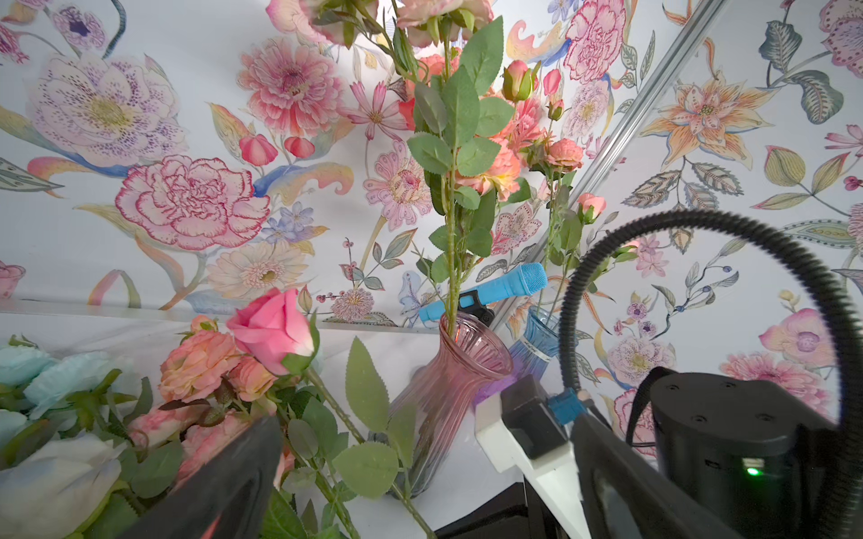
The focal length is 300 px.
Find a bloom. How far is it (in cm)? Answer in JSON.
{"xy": [196, 208], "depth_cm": 40.1}
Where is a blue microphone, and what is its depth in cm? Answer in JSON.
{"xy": [526, 279], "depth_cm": 47.5}
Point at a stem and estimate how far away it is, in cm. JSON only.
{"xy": [190, 287], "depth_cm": 44.8}
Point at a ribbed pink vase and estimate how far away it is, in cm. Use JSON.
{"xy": [472, 362], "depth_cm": 30.9}
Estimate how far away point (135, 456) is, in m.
0.248
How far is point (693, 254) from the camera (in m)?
0.626
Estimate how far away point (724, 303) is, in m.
0.581
